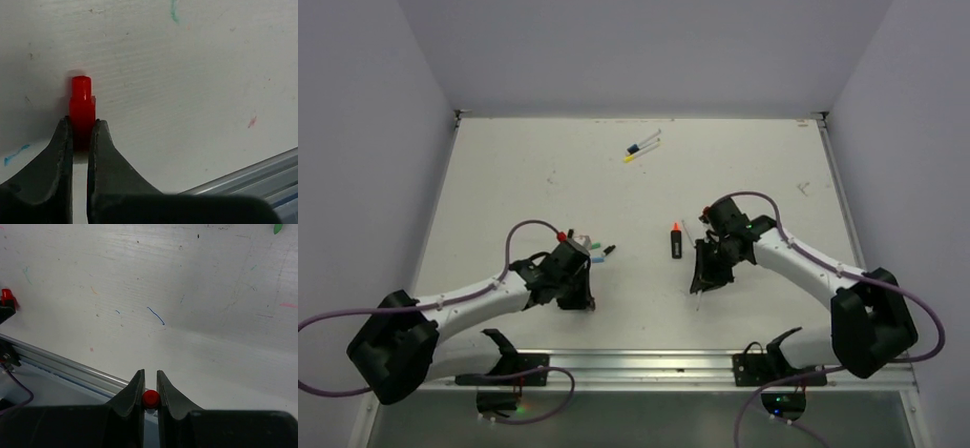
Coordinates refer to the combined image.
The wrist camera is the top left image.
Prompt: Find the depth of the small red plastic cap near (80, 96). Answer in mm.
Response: Roughly 142 mm.

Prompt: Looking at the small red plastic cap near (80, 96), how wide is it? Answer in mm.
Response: roughly 12 mm

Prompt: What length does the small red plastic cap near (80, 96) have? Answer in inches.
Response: I'd put the small red plastic cap near (80, 96) at 1.4 in.

